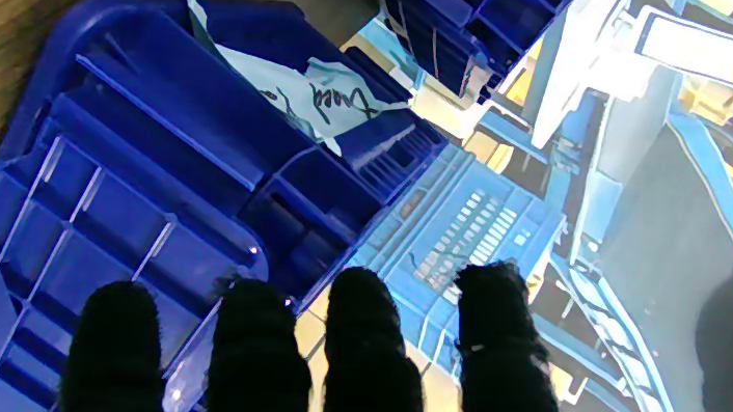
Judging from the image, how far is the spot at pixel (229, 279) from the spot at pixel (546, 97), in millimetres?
514
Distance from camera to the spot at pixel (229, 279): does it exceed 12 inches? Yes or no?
no
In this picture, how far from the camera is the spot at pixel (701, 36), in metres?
0.69
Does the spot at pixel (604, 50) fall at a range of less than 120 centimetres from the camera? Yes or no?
yes
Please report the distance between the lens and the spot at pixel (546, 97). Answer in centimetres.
62
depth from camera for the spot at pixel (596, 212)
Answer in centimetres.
57
